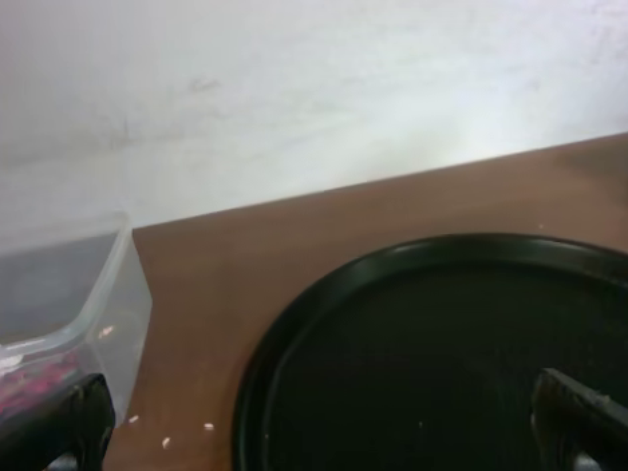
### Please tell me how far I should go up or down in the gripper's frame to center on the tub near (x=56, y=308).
17.8 cm down

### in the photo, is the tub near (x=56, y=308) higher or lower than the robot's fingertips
Higher

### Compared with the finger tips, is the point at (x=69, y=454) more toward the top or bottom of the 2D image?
Bottom

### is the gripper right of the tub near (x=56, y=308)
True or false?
True

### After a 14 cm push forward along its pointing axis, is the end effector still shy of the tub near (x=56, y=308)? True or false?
True

